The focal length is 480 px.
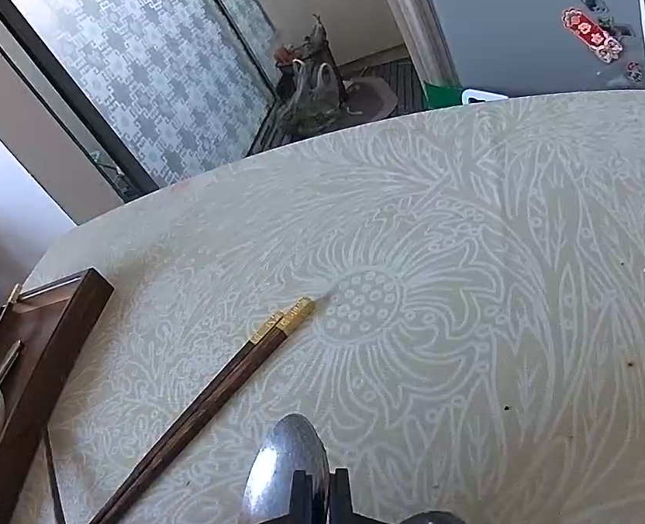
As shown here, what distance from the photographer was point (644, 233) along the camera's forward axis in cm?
19.8

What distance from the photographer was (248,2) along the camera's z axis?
1821 mm

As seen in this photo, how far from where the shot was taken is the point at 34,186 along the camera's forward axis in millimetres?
747

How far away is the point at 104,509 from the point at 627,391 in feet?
0.845

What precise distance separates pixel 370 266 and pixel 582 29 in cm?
69.8

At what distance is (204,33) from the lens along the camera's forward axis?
1472 mm

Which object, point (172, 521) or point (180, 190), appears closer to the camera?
point (172, 521)

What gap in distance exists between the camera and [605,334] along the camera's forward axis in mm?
172

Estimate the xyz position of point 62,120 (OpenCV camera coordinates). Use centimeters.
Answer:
(-54.2, -32.7, 87.8)

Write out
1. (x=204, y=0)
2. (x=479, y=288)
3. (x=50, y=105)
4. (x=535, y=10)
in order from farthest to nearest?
1. (x=204, y=0)
2. (x=50, y=105)
3. (x=535, y=10)
4. (x=479, y=288)

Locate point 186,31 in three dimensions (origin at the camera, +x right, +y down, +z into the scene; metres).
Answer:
(-0.426, -0.766, 1.374)

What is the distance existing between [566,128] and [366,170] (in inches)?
5.63

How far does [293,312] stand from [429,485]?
119 millimetres

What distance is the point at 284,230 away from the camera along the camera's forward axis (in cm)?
32.1

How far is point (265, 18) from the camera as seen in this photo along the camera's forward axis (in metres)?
1.948

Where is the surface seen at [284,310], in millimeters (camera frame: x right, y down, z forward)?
(-21, 27, 264)

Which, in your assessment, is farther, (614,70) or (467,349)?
(614,70)

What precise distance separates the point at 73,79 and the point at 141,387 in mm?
919

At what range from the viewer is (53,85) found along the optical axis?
863mm

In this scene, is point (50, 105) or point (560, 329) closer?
point (560, 329)

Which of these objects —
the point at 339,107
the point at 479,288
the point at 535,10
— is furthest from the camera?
the point at 339,107

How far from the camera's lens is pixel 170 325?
11.97 inches

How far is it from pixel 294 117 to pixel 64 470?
166.6 cm
